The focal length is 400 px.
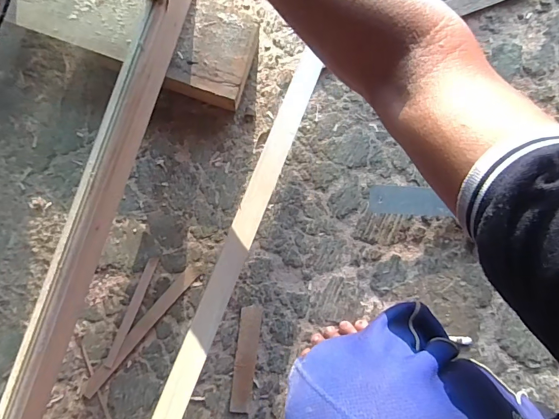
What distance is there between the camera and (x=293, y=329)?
1.938 ft

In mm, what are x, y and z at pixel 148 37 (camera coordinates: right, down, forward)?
(-147, -194, 473)

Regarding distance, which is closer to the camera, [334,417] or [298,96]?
[334,417]

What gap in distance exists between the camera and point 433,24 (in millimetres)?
248

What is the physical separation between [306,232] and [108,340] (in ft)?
1.05

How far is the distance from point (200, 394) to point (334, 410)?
41.8 cm

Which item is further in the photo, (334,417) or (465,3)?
(465,3)

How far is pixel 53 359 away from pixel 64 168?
25.6 centimetres

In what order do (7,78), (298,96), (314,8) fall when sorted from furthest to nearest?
1. (7,78)
2. (298,96)
3. (314,8)

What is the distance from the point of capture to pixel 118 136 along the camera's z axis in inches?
18.62

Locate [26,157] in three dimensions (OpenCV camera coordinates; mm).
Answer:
(-349, -71, 589)

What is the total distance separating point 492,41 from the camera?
2.002 ft

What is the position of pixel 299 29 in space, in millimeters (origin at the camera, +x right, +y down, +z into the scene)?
(17, -144, 327)

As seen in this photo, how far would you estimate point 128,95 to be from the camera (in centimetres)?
47.2

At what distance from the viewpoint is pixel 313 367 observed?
0.841ft

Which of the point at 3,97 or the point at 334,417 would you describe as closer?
the point at 334,417

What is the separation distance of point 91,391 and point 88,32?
19.03 inches

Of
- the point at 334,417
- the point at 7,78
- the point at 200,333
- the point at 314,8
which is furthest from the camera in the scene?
the point at 7,78

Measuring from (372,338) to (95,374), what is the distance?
478mm

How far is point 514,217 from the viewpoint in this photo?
0.19 meters

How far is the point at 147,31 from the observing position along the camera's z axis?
18.59 inches

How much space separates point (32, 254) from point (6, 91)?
22.4 cm

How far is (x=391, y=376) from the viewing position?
0.730 ft
